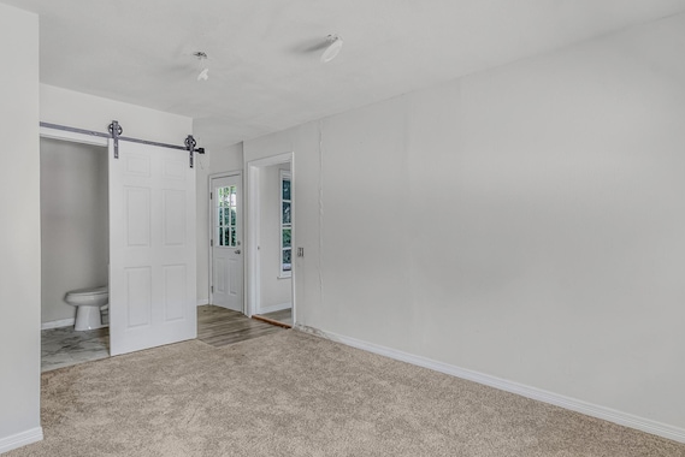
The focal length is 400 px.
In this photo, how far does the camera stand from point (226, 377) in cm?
318

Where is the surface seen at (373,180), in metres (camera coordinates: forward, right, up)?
(3.79, 0.30, 0.45)

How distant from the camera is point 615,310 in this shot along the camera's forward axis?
238cm

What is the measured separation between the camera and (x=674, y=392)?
2172 millimetres

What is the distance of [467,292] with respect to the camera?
3.09 m

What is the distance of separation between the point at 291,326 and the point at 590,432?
3.17 m

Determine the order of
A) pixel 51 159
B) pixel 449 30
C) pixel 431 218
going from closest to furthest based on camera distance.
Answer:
pixel 449 30 < pixel 431 218 < pixel 51 159

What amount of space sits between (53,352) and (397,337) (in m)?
3.23

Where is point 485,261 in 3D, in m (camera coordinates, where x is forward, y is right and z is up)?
(2.99, 1.09, -0.25)

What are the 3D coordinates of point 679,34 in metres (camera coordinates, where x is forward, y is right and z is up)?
(2.19, 1.88, 1.08)

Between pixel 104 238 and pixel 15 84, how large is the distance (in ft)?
11.3

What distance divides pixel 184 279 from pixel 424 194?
2.59 metres

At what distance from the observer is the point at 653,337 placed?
7.37ft

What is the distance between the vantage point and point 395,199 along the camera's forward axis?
11.9 ft

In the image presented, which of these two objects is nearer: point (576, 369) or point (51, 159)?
point (576, 369)

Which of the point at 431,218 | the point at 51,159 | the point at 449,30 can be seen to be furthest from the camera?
the point at 51,159

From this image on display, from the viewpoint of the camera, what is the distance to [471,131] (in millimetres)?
3075

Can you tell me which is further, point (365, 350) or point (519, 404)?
point (365, 350)

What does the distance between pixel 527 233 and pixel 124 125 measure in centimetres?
364

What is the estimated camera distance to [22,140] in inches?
87.6

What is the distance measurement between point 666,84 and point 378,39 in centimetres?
168

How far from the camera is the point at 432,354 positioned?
3313mm

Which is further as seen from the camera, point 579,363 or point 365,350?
point 365,350
